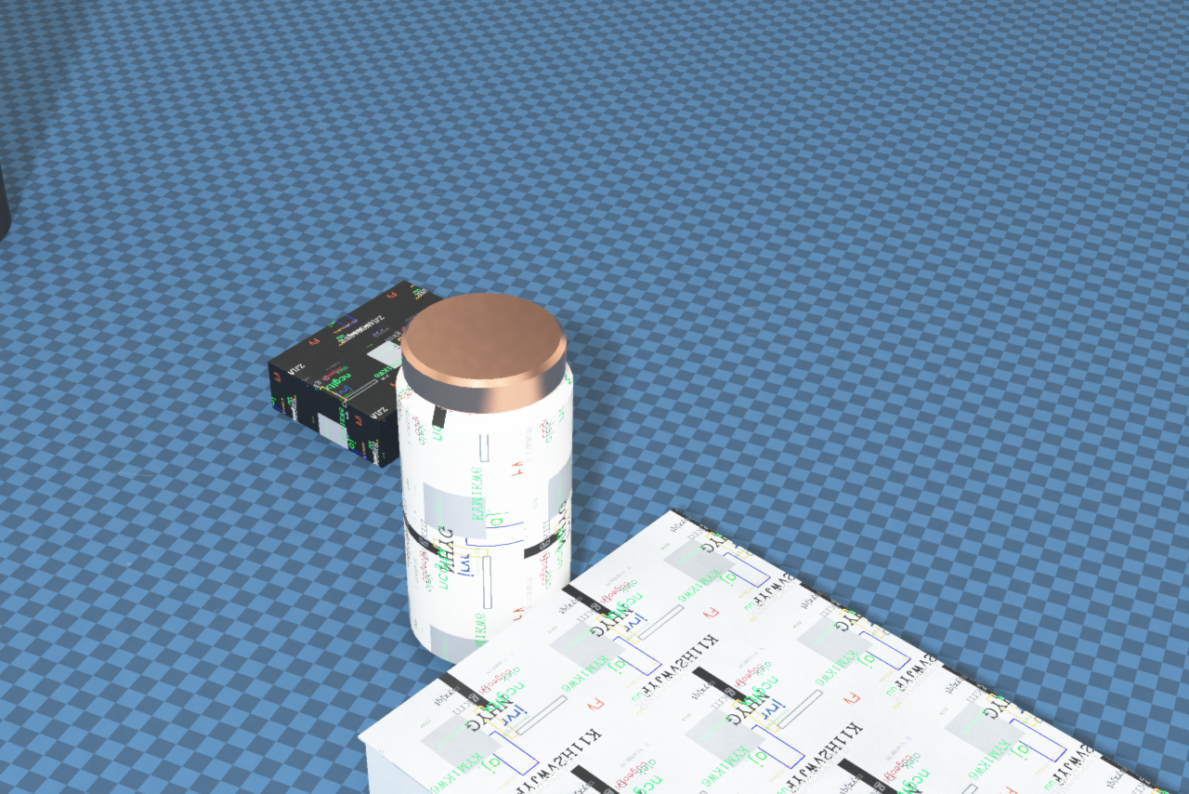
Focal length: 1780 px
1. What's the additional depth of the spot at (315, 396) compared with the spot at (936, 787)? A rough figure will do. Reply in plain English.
The distance from the camera to the spot at (315, 396) minus the distance to the spot at (936, 787) comes out to 20 cm.
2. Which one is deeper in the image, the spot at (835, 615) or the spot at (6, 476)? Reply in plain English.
When the spot at (6, 476) and the spot at (835, 615) are compared by camera distance, the farther is the spot at (6, 476).
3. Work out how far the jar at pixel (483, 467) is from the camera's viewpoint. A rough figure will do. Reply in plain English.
Seen from the camera, the jar at pixel (483, 467) lies at a depth of 63 cm.
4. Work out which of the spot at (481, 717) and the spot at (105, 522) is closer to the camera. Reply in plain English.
Checking the spot at (481, 717) against the spot at (105, 522), the one with less depth is the spot at (481, 717).
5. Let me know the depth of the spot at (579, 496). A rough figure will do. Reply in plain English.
The distance between the lens and the spot at (579, 496) is 78 cm.
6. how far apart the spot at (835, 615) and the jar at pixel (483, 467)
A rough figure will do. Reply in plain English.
The vector from the spot at (835, 615) to the jar at pixel (483, 467) has a length of 15 cm.
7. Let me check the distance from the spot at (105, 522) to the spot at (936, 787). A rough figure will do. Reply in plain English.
The spot at (105, 522) and the spot at (936, 787) sit about 37 cm from each other.
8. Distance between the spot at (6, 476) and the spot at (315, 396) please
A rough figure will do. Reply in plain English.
In the real scene, the spot at (6, 476) and the spot at (315, 396) are separated by 14 cm, point to point.
